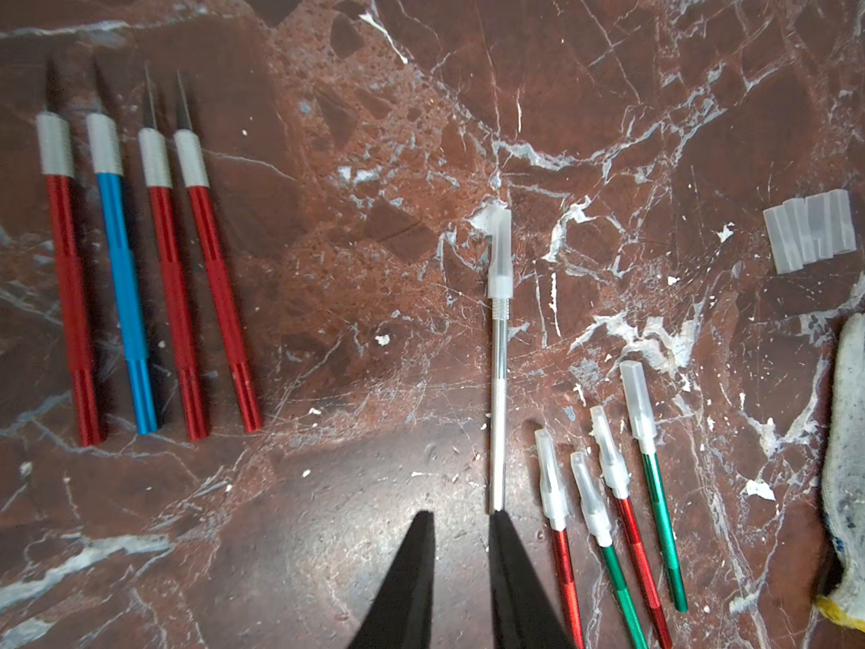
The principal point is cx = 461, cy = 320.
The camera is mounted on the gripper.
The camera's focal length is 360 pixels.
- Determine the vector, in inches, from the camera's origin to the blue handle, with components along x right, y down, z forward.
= (-5.1, -0.8, 5.5)
